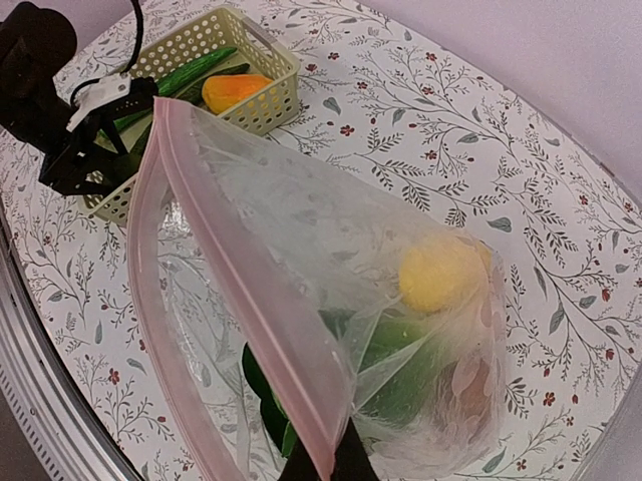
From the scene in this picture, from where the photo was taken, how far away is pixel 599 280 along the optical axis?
1.069 feet

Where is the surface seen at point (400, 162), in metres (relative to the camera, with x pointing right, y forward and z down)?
(0.092, 0.390, -0.089)

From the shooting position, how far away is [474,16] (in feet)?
1.25

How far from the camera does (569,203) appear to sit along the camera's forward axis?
35.9 centimetres

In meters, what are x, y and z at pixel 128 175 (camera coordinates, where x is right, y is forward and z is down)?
(-0.219, 0.341, -0.071)

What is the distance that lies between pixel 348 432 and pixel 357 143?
0.37 m

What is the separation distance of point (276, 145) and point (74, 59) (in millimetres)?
569

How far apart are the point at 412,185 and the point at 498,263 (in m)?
0.13

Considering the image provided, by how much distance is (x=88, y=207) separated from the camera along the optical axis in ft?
1.02

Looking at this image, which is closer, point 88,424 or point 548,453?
point 548,453

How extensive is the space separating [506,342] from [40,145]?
0.52 metres

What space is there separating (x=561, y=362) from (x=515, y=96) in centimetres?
36.4

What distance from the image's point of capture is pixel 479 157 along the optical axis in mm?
386

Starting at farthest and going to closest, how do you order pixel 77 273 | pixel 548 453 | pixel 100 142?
pixel 100 142
pixel 77 273
pixel 548 453

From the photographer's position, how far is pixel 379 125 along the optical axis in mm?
409

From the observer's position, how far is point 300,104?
1.402 ft

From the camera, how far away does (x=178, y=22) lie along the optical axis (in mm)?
523

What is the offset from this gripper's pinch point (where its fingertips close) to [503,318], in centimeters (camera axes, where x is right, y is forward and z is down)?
(19.0, 22.8, 3.2)

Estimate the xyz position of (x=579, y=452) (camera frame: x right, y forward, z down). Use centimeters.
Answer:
(29.9, 26.4, 24.9)

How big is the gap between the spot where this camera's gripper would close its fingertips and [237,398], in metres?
0.27

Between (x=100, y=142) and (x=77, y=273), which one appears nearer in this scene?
(x=77, y=273)

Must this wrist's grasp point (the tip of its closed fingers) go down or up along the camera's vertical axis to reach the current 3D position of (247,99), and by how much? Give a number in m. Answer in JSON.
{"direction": "up", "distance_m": 0.198}

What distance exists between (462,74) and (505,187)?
188 millimetres

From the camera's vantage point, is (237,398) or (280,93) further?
(280,93)

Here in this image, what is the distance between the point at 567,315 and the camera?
31.8 cm

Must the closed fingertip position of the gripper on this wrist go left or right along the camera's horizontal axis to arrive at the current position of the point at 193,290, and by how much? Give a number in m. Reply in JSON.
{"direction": "left", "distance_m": 0.144}

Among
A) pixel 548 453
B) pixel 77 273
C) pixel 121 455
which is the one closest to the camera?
pixel 548 453
